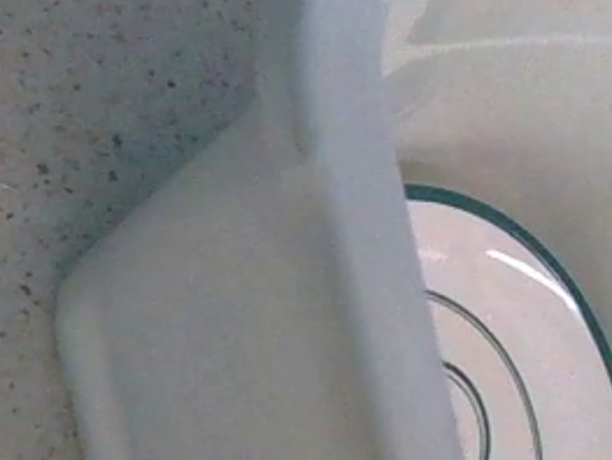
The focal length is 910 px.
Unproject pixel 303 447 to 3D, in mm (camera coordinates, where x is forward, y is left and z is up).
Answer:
(149, 0, -36)

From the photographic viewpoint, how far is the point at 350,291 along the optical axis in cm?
11.1

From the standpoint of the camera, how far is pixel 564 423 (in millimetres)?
310

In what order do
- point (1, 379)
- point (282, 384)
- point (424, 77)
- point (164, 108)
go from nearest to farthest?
point (282, 384) < point (424, 77) < point (1, 379) < point (164, 108)

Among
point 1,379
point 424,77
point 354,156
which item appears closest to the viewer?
point 354,156

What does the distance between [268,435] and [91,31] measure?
180 mm

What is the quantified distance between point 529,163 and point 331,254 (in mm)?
212

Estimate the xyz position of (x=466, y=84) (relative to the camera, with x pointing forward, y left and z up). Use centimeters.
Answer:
(23.0, -4.0, 3.6)

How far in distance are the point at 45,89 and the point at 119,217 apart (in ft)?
0.147

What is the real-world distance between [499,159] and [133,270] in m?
0.142

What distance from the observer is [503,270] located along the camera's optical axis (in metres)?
0.303

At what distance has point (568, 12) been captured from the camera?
0.196 m

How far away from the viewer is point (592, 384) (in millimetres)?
314

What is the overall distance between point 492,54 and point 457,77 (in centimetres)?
1.3

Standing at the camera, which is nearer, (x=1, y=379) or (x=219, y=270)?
(x=219, y=270)

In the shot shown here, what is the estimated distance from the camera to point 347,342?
0.363 ft

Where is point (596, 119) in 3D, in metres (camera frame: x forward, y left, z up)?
(0.279, -0.089, 0.033)

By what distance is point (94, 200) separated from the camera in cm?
28.3

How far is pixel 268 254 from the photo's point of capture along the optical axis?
0.156 metres

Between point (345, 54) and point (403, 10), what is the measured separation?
0.56 inches

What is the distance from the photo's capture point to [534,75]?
0.770 ft

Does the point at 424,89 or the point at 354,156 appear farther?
the point at 424,89

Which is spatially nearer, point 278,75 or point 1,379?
point 278,75
